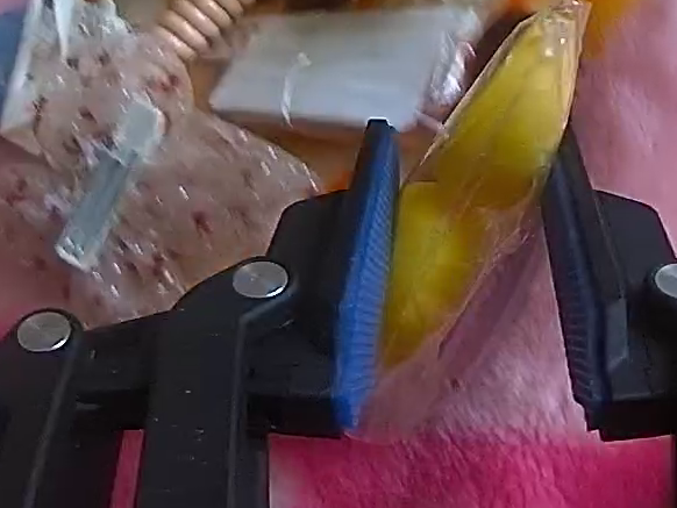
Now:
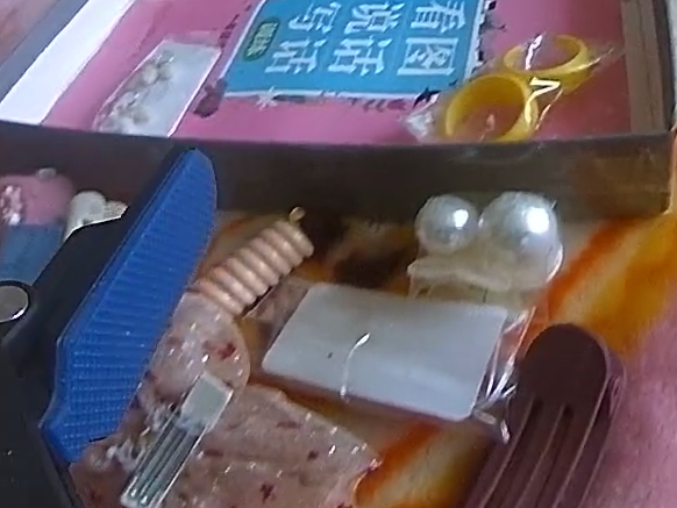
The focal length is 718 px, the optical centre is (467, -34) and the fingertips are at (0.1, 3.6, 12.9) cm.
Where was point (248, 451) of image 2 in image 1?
[180, 177]
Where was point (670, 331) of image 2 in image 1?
[638, 28]
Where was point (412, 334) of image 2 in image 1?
[356, 45]
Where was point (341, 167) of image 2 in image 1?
out of view
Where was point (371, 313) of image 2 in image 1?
[317, 32]
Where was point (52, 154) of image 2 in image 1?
out of view
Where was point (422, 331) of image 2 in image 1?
[367, 41]
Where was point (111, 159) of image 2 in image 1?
out of view
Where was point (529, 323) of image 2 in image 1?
[483, 28]
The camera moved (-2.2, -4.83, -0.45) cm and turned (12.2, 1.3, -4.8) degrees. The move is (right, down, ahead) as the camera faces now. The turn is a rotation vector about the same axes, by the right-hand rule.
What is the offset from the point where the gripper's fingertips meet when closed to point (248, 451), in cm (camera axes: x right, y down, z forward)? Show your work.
In image 1: (180, 177)
Lens distortion: too large to triangulate
Depth by eye ~ 14.9 cm
Right of the camera ~ -5.7 cm
Down from the camera ~ 12.7 cm
From the fingertips = (right, down, depth) - fingertips = (-5.7, 12.7, 14.9) - (0.1, 3.6, 12.9) = (-5.8, 9.1, 2.0) cm
Between the fingers? no
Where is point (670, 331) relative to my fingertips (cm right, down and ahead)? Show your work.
In image 1: (638, 28)
Lens distortion: too large to triangulate
Depth by eye ~ 18.8 cm
Right of the camera ~ 6.1 cm
Down from the camera ~ 10.9 cm
From the fingertips = (right, down, depth) - fingertips = (6.1, 10.9, 18.8) - (0.1, 3.6, 12.9) = (6.0, 7.3, 5.9) cm
Between the fingers? no
